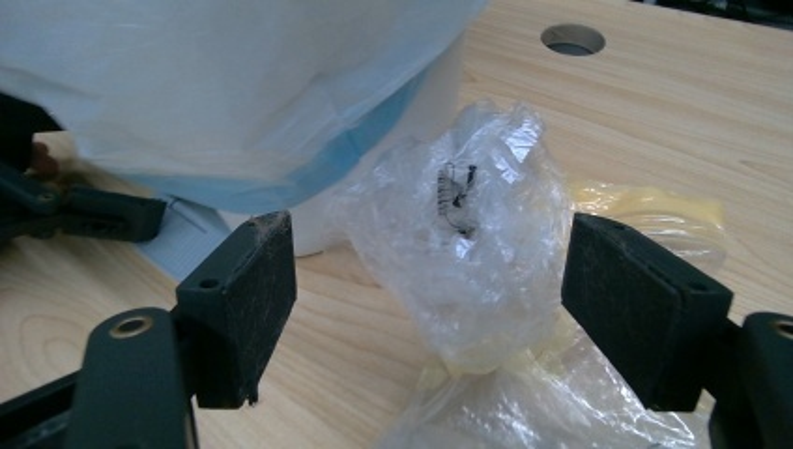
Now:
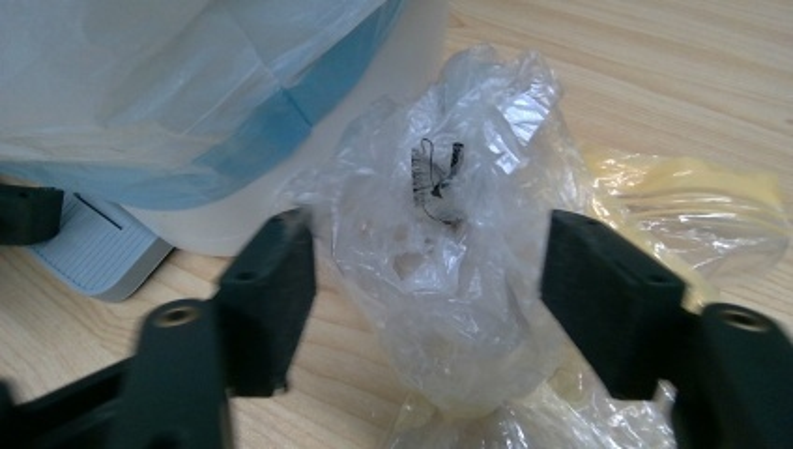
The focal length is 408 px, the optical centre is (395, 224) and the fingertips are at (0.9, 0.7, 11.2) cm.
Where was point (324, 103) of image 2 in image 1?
[370, 140]
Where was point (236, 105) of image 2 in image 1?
[318, 140]
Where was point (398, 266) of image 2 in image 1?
[422, 260]
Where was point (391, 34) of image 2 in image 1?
[419, 92]
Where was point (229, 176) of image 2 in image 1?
[303, 189]
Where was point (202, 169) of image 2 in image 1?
[289, 182]
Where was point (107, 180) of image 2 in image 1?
[222, 189]
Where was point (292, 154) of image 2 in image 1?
[345, 175]
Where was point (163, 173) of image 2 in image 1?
[263, 184]
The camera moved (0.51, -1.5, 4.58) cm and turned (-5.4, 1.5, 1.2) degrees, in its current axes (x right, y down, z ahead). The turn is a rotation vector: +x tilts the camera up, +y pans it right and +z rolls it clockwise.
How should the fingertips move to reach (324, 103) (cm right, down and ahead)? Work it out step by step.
Same point in image 1: (370, 140)
Lens distortion: small
With the camera's turn undone = (370, 140) rotated by (5.4, -1.5, -1.2) degrees = (356, 99)
Parallax in x = 356 - 324 = 32 px
Pixels from centre = 356 - 395 = -39 px
Depth = (focal length * move right - pixels from centre * move ahead) / parallax = (408 * 0.51 - (-39) * 4.58) / 32 = (208.08 - (-178.62)) / 32 = 386.7 / 32 = 12.1 cm
Right of the camera = (x - centre x) * depth / focal length = (324 - 395) * 12.1 / 408 = -2.1 cm
Down from the camera = (y - centre y) * depth / focal length = (103 - 224) * 12.1 / 408 = -3.6 cm
From the fingertips = (right, down, depth) - fingertips = (-2.1, -3.6, 12.1) - (0.9, 0.7, 11.2) = (-3.0, -4.3, 0.9) cm
Would closing now pinch that exact spot? no
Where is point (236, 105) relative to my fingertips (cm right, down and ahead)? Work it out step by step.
Same point in image 1: (318, 140)
Lens distortion: small
With the camera's turn undone = (318, 140) rotated by (5.4, -1.5, -1.2) degrees = (303, 100)
Parallax in x = 303 - 236 = 67 px
Pixels from centre = 303 - 395 = -92 px
Depth = (focal length * move right - pixels from centre * move ahead) / parallax = (408 * 0.51 - (-92) * 4.58) / 67 = (208.08 - (-421.36)) / 67 = 629.44 / 67 = 9.4 cm
Right of the camera = (x - centre x) * depth / focal length = (236 - 395) * 9.4 / 408 = -3.7 cm
Down from the camera = (y - centre y) * depth / focal length = (105 - 224) * 9.4 / 408 = -2.7 cm
From the fingertips = (right, down, depth) - fingertips = (-3.7, -2.7, 9.4) - (0.9, 0.7, 11.2) = (-4.6, -3.4, -1.8) cm
Would closing now pinch that exact spot? no
